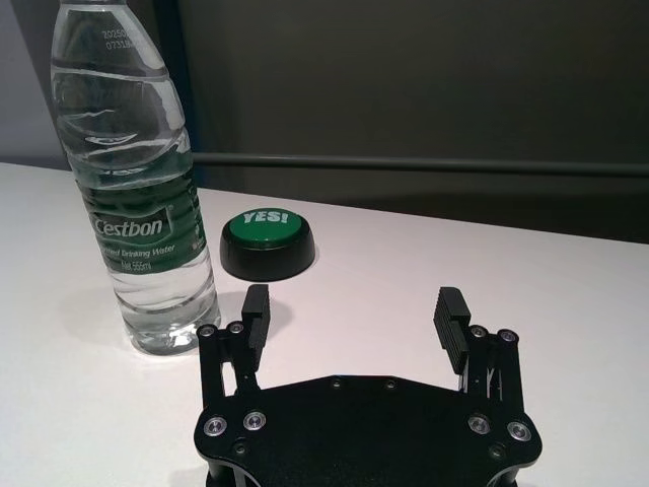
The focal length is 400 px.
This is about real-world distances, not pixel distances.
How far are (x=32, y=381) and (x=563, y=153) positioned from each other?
0.93 meters

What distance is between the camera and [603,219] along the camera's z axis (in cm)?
87.3

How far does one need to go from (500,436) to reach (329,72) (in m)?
0.82

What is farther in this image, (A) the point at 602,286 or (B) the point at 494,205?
(B) the point at 494,205

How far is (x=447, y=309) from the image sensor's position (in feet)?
0.52

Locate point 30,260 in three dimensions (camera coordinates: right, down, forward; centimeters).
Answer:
(-28.0, 1.2, 37.4)

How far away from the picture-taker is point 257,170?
3.184 feet

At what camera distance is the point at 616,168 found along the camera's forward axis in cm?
69.2

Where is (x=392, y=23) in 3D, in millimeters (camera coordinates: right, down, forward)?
(125, -424, 751)

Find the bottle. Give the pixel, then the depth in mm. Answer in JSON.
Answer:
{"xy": [133, 203], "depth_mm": 209}

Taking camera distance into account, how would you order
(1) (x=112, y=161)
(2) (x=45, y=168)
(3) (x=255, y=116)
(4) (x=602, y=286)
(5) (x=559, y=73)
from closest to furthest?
(1) (x=112, y=161) < (4) (x=602, y=286) < (2) (x=45, y=168) < (5) (x=559, y=73) < (3) (x=255, y=116)

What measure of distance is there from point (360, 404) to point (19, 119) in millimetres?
697

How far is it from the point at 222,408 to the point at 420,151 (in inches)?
33.11

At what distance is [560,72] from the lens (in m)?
0.74

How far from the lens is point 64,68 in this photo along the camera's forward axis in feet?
0.58

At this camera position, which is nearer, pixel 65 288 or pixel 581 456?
pixel 581 456

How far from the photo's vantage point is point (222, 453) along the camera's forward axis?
0.311ft

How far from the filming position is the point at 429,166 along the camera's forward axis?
0.70m
